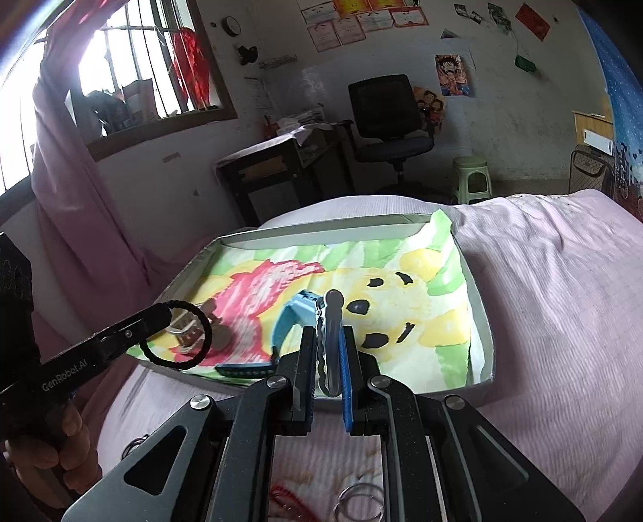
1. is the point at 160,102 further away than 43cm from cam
yep
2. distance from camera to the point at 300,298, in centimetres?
roughly 20.3cm
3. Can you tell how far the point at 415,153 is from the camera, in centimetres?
roughly 125.0cm
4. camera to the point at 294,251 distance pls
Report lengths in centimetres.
roughly 35.7cm
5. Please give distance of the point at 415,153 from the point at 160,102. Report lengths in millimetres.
roughly 1333mm
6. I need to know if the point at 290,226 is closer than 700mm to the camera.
yep
